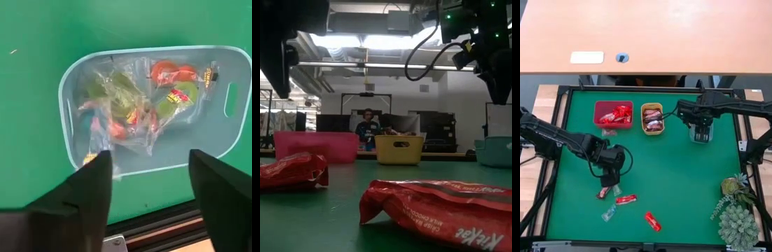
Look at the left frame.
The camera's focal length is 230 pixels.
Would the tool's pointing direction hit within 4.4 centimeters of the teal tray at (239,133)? no
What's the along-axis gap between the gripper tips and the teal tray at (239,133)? 9.5 centimeters
